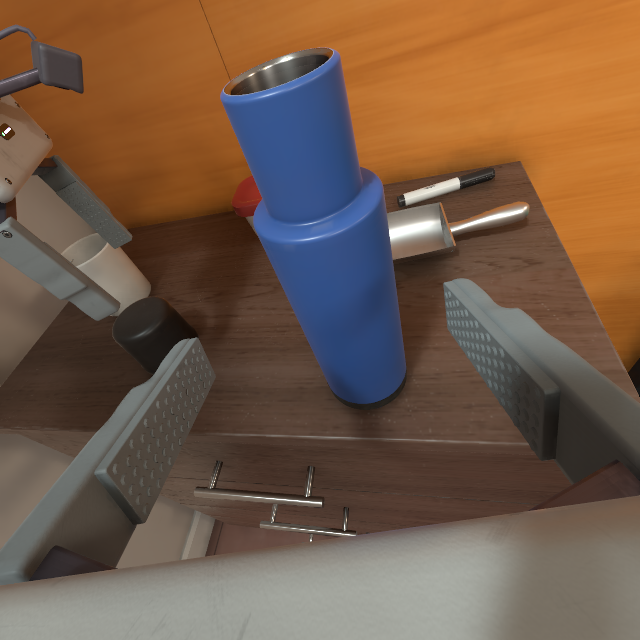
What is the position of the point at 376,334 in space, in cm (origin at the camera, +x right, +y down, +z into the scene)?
(3.9, 1.0, 23.1)

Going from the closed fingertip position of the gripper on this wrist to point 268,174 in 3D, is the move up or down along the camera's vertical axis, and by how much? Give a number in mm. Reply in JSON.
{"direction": "up", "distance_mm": 73}

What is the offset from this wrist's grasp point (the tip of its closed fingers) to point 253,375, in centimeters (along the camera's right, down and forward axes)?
(-7.3, 5.4, 22.1)

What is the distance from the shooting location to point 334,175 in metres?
0.16

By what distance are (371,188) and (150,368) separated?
1.102 feet

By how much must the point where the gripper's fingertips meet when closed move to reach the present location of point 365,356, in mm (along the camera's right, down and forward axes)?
(32, 20, 98)

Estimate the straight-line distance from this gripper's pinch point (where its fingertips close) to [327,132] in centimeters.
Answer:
8.6

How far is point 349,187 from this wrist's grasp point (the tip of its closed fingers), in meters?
0.08

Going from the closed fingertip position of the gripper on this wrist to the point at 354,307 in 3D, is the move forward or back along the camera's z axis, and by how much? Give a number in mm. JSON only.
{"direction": "forward", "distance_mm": 59}

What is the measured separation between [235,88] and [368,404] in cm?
24.3

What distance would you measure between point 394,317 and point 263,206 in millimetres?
115

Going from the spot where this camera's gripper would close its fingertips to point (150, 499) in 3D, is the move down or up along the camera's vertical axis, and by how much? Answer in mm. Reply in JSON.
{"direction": "down", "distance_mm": 46}

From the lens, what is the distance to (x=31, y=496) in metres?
0.58

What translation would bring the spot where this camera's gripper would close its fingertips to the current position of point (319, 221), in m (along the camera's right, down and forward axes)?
(-0.001, -0.055, 0.024)

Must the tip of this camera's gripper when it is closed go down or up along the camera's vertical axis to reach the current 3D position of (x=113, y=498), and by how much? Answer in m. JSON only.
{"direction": "down", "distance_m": 0.041}

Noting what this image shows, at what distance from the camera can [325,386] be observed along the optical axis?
336mm

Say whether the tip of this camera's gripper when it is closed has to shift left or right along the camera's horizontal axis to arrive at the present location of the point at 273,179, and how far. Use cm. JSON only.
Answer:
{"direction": "left", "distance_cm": 2.2}

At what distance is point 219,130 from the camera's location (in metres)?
0.52

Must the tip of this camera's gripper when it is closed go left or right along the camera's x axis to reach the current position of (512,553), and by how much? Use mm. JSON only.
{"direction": "right", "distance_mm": 20}

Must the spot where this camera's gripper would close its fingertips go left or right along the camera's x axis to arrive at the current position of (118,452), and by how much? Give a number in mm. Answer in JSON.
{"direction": "left", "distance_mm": 55}
